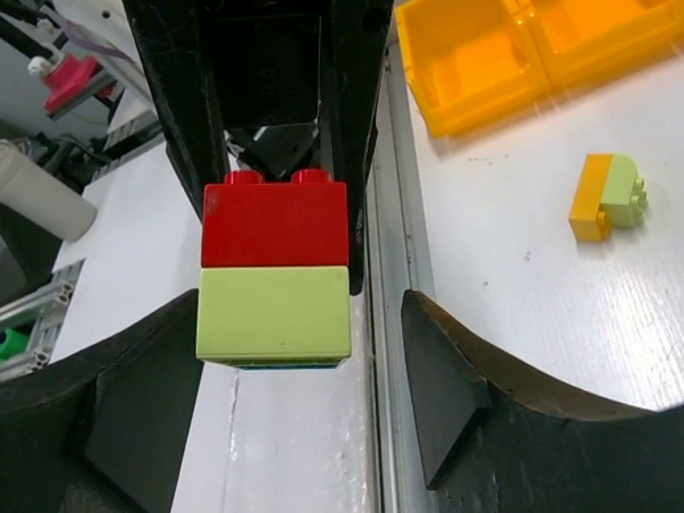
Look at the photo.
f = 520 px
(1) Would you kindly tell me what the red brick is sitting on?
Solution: The red brick is on top of a pale green brick.
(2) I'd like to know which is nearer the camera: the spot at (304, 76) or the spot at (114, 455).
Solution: Pretty sure it's the spot at (114, 455).
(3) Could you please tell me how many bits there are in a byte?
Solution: Eight bits
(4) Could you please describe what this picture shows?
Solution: Black gripper jaws are near a stack of toy bricks held up by another black gripper, with more bricks and an orange-yellow tray on a white surface nearby.
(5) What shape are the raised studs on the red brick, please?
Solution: Round, like short cylinders
